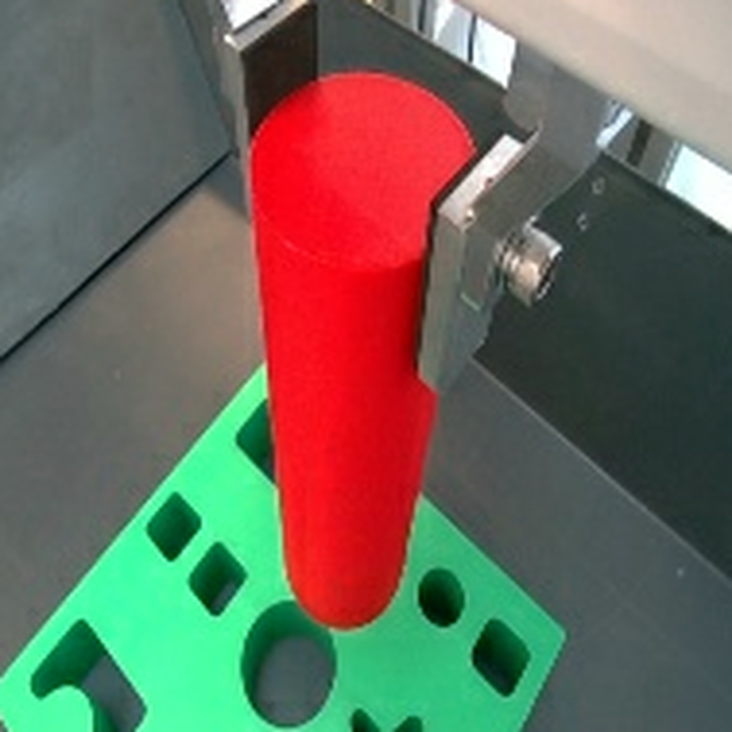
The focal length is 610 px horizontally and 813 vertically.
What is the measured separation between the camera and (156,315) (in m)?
0.49

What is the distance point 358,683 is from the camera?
1.067ft

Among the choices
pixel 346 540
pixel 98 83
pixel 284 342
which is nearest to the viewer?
pixel 284 342

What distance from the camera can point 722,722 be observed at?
37.1cm

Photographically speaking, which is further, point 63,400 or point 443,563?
point 63,400

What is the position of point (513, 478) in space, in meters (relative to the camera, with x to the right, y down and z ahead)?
(0.105, 0.061, 0.439)

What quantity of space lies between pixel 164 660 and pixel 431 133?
278mm

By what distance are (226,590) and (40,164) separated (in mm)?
303

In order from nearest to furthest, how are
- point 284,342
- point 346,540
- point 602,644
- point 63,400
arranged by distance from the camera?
point 284,342 → point 346,540 → point 602,644 → point 63,400

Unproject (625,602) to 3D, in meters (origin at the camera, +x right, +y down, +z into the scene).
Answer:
(0.169, 0.116, 0.402)

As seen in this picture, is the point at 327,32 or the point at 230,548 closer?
the point at 230,548

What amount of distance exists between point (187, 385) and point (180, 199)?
16.0 centimetres

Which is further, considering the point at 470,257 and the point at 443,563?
the point at 443,563

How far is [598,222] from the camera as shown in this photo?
352mm

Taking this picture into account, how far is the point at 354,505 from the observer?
176 mm

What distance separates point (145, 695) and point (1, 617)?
13.4 centimetres

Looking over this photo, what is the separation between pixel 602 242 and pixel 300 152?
0.27 m

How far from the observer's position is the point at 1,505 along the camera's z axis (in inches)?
16.20

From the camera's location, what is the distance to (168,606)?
33.9cm

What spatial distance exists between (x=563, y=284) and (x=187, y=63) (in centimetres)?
36.9

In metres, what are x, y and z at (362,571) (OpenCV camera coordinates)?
(-0.001, 0.052, 0.201)

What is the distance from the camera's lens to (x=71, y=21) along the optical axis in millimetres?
475

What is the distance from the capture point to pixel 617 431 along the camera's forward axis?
0.42 m
